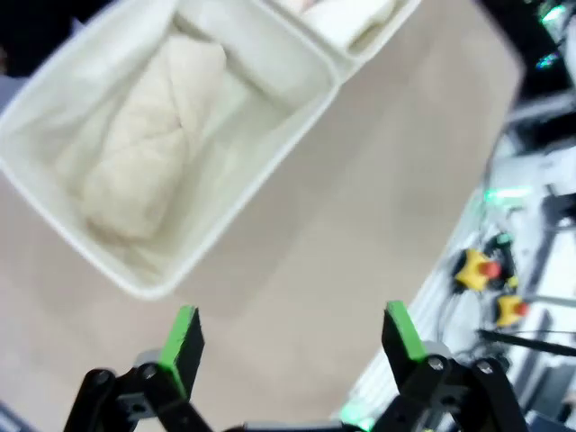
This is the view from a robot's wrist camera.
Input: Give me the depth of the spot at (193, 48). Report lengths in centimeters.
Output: 34.1 centimeters, roughly.
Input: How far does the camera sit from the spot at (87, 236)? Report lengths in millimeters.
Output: The camera is 267 millimeters from the spot at (87, 236).
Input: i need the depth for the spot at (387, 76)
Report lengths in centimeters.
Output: The camera is 47.7 centimeters from the spot at (387, 76).
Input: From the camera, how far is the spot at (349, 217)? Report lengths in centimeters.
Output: It's 45.0 centimeters away.
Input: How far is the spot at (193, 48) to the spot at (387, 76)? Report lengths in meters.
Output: Best guess: 0.308 meters.
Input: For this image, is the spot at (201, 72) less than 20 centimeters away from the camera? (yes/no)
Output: no
